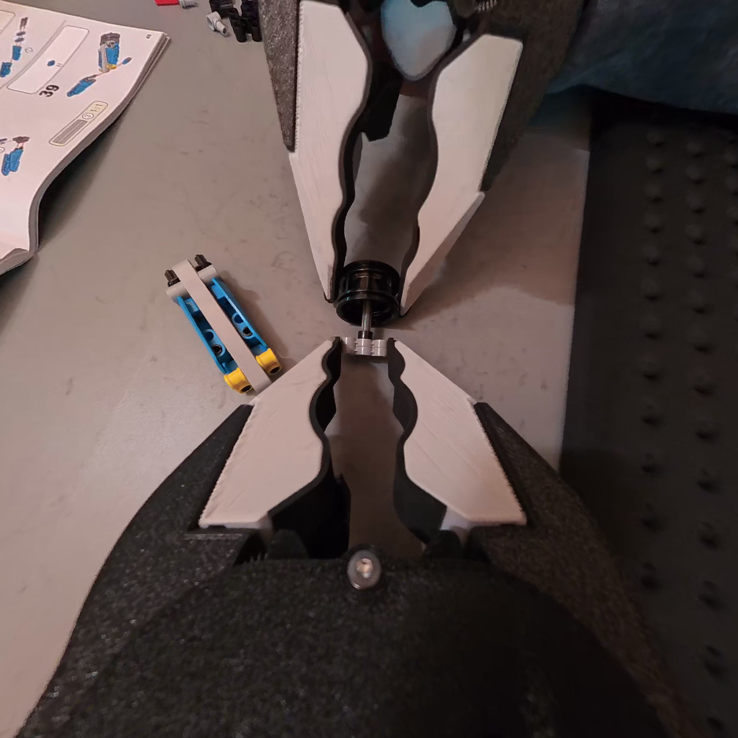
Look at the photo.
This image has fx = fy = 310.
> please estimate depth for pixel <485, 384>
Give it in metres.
Approximately 0.160 metres
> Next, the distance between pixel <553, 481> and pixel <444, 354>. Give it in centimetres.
Approximately 9.9 centimetres
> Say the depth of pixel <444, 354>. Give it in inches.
Approximately 6.4 inches
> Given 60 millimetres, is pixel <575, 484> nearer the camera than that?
No
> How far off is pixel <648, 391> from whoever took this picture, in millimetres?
Approximately 143 millimetres
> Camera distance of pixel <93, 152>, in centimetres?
Approximately 18.9 centimetres
